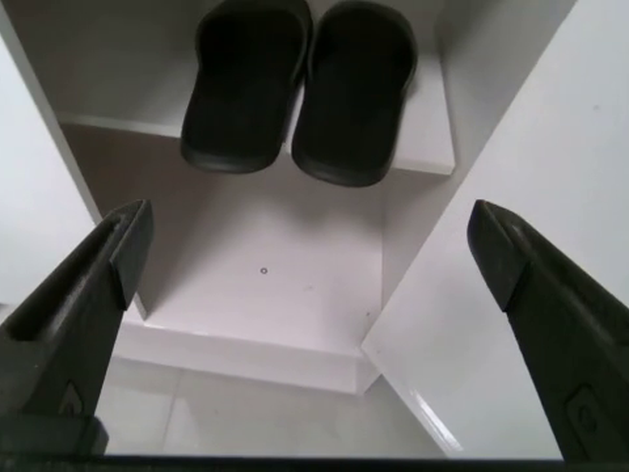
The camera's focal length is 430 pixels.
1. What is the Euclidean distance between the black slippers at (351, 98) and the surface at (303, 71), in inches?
1.8 inches.
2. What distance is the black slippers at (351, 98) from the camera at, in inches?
11.9 inches.
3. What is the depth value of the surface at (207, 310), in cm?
45.8 centimetres.
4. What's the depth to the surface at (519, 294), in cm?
10.6 centimetres.
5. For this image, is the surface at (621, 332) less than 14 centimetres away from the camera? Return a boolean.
True
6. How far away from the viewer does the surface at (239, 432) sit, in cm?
49.3 centimetres.
